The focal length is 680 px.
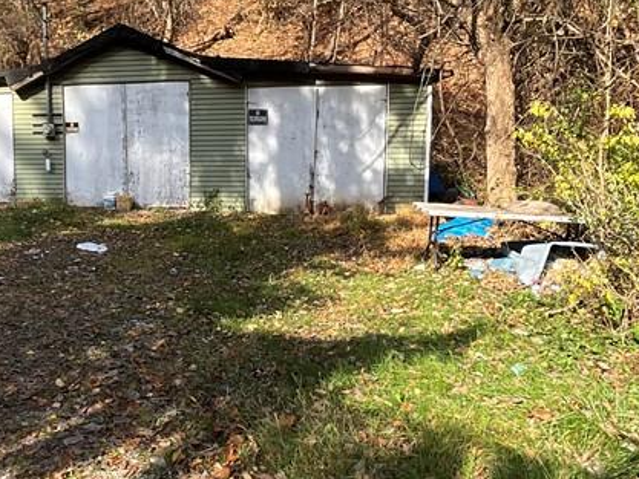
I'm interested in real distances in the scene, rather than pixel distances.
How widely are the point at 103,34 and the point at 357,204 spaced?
5524mm

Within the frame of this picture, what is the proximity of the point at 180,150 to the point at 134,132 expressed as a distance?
96 centimetres

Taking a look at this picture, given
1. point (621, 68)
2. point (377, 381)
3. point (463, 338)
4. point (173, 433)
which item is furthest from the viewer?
point (621, 68)

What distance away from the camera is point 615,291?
5.69m

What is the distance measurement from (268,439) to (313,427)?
0.29m

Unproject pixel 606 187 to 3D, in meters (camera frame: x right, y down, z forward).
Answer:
(2.04, -0.41, 5.69)

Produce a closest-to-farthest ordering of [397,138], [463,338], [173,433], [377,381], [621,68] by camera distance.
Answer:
[173,433] → [377,381] → [463,338] → [621,68] → [397,138]

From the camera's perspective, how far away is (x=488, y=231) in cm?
931

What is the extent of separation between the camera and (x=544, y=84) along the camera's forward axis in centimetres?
944

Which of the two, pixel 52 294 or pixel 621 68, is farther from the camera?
pixel 621 68

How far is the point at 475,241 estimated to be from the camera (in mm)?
9274

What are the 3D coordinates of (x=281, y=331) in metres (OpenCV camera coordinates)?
(-0.37, 0.77, 5.87)

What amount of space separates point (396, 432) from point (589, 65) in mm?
6742

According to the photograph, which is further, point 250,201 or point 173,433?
point 250,201

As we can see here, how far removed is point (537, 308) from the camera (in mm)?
6472

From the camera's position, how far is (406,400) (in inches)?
177

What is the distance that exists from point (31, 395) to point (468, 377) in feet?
9.58

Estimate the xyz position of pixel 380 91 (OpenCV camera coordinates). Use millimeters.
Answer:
(938, -2599, 12226)

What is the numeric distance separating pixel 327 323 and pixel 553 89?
16.5 ft

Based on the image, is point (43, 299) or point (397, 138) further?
point (397, 138)

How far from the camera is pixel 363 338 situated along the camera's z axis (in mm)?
5674

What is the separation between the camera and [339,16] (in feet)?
56.1

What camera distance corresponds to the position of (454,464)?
12.5 feet
